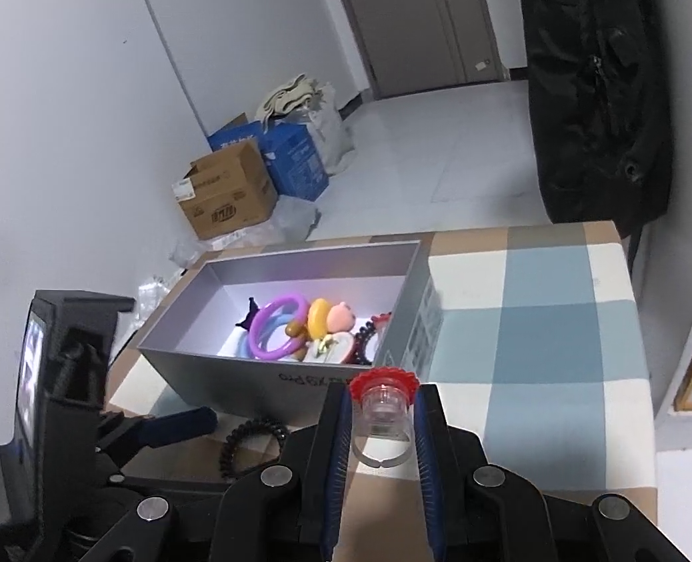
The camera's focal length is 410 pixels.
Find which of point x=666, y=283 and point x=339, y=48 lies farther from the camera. Point x=339, y=48
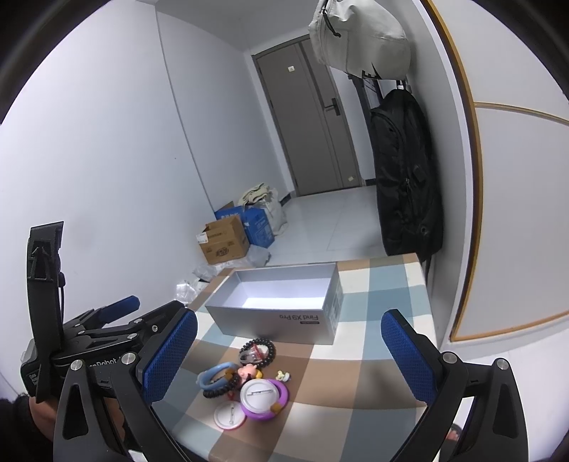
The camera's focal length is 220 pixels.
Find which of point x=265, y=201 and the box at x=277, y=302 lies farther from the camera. Point x=265, y=201
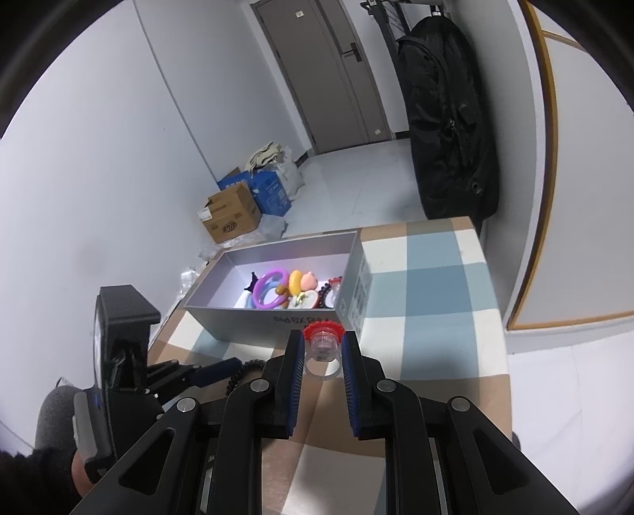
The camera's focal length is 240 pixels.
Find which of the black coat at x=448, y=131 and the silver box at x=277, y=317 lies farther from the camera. The black coat
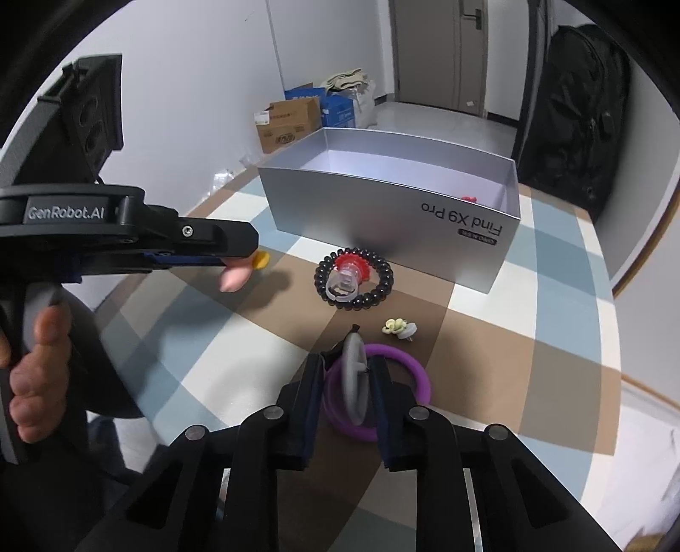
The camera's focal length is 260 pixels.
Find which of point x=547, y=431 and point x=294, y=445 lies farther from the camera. Point x=547, y=431
